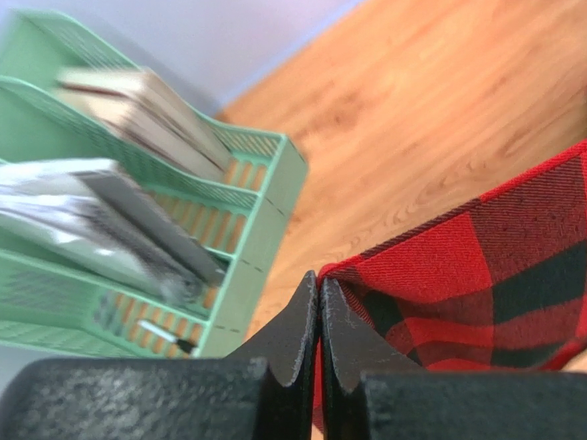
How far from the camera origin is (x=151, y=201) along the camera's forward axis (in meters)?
0.43

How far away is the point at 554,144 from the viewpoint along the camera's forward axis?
50.6cm

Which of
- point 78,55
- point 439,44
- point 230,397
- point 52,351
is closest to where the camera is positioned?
point 230,397

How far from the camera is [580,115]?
50.7cm

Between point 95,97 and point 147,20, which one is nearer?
point 95,97

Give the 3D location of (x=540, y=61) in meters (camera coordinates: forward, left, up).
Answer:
(0.549, -0.326, 0.209)

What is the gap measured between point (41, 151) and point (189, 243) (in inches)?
8.26

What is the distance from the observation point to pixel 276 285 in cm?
57.2

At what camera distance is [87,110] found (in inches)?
19.80

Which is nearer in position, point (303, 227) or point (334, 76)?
point (303, 227)

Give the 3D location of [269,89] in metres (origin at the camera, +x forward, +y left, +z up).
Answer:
(0.690, 0.037, 0.206)

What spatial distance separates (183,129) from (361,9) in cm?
35.4

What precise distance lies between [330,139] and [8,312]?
472mm

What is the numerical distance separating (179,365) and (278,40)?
709 millimetres

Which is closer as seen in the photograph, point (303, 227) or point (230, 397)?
point (230, 397)

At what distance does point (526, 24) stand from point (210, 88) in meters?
0.47

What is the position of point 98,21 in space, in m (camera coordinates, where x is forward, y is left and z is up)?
(0.539, 0.234, 0.240)

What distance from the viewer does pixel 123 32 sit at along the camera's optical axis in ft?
1.84

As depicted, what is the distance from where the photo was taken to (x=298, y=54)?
27.30 inches

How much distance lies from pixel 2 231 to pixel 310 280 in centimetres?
47.9

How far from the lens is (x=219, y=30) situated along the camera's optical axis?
2.041 ft

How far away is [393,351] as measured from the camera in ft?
0.26

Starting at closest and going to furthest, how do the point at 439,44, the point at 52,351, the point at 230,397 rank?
the point at 230,397 → the point at 52,351 → the point at 439,44
